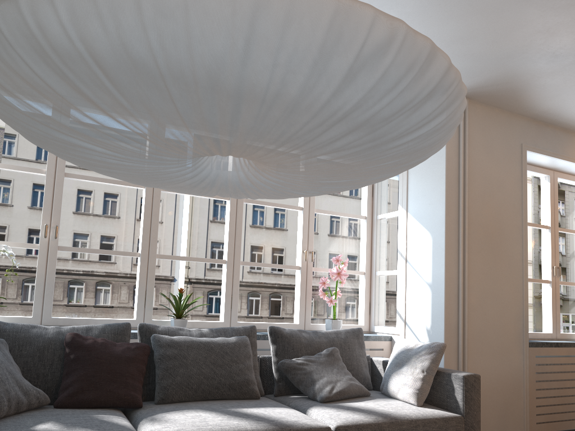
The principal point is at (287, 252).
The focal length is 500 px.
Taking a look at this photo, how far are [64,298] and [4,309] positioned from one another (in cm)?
604

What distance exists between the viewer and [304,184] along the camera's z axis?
1.70 m

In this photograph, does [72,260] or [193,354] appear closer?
[193,354]

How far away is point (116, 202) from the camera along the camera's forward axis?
56.2 m

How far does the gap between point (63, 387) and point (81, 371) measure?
119 mm

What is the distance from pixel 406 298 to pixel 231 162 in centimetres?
290

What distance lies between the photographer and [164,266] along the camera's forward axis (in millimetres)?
56045

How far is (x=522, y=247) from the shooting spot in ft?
14.0

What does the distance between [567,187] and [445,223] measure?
2012 inches

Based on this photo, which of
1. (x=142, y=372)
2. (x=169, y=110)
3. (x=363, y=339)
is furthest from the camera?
(x=363, y=339)

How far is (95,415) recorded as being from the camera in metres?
2.53

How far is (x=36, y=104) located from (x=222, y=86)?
20.1 inches

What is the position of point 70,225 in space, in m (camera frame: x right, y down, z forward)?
(-24.15, -3.00, 55.25)

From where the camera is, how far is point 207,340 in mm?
3180

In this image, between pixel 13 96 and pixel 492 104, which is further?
pixel 492 104

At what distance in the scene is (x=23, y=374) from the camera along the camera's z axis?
8.82 feet

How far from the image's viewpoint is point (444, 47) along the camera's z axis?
10.9 feet

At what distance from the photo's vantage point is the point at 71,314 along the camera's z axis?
54.2 metres

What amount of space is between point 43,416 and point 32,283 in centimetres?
5791

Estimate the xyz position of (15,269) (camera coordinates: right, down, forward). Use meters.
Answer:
(-29.40, 1.76, 53.67)

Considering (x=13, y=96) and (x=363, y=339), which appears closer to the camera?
(x=13, y=96)

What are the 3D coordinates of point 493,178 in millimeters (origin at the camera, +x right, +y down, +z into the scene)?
(1740, -625, 4188)

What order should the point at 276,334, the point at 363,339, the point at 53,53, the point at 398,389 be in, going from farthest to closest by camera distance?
1. the point at 363,339
2. the point at 276,334
3. the point at 398,389
4. the point at 53,53
